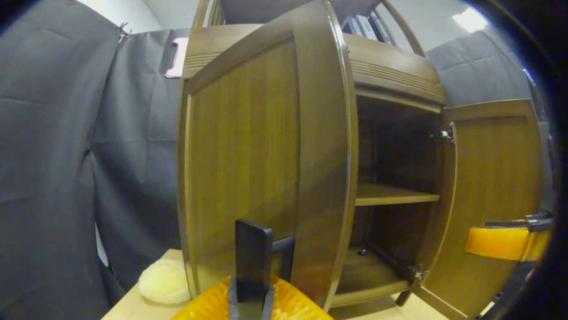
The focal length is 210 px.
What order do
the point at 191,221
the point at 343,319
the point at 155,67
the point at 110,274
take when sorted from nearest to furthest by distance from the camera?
the point at 191,221 < the point at 343,319 < the point at 110,274 < the point at 155,67

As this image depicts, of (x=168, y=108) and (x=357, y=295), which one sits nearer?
(x=357, y=295)

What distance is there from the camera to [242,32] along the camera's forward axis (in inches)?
13.25

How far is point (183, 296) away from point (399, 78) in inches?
31.60

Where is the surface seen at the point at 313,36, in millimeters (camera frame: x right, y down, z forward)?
(27, -105, 130)

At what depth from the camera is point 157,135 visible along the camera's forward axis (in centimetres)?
76.4

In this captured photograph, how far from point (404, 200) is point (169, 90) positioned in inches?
39.24

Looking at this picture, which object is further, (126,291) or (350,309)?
(126,291)

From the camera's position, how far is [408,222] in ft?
1.670

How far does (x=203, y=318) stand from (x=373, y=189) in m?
0.505

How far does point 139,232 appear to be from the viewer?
69.7 cm

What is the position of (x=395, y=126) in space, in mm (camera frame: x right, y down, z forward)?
(372, -132, 606)

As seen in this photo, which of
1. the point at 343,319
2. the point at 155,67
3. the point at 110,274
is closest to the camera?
the point at 343,319

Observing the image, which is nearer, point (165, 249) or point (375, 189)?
point (375, 189)

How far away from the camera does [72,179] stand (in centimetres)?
47.2

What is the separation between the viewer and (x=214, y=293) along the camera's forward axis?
0.096 metres

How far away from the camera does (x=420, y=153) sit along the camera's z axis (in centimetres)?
47.8

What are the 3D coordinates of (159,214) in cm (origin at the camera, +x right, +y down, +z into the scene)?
(-52.6, 25.9, 73.7)

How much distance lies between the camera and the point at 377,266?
547 millimetres

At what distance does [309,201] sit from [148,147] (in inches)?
33.47

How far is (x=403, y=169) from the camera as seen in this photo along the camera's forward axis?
1.843 feet

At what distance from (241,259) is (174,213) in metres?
0.804

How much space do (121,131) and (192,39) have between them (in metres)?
0.661
